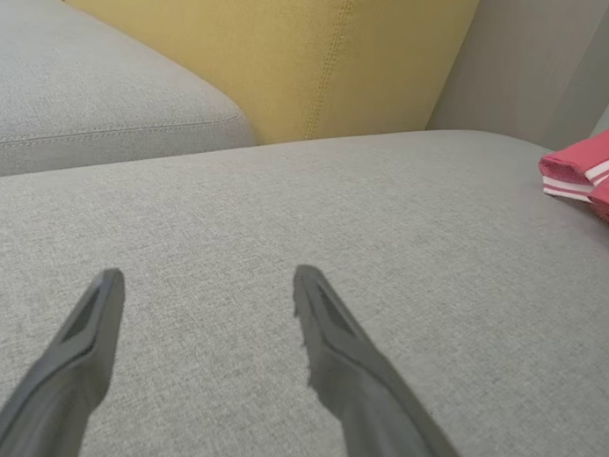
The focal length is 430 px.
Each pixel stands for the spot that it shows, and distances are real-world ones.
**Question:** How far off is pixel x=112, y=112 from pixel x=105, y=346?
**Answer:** 45.5 cm

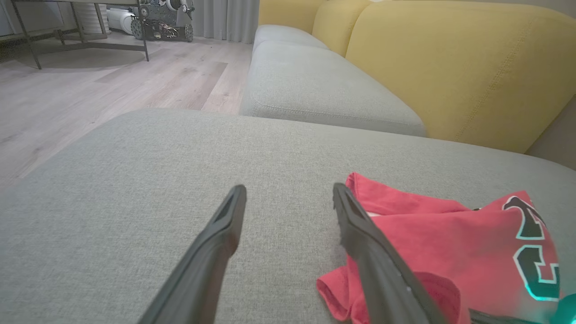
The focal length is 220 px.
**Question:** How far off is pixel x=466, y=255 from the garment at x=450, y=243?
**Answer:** 1.7 cm

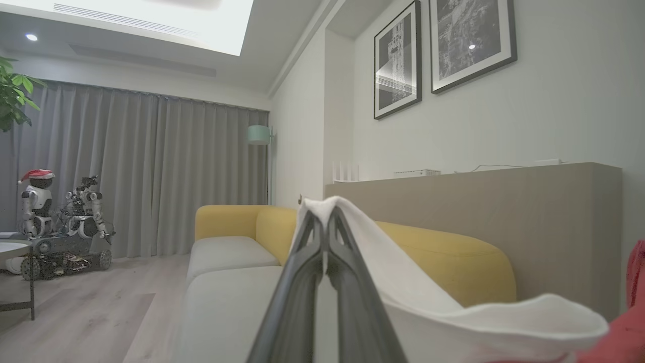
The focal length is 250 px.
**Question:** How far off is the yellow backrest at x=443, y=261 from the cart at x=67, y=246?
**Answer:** 327.4 cm

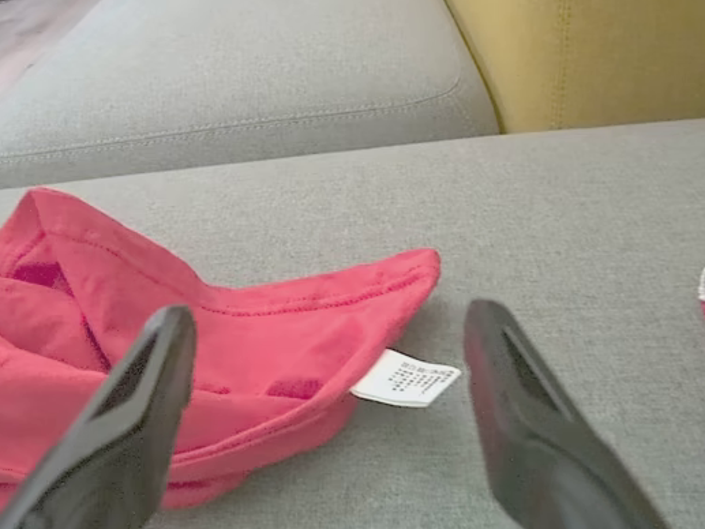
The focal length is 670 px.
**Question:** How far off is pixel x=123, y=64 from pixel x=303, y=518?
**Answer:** 62.2 cm

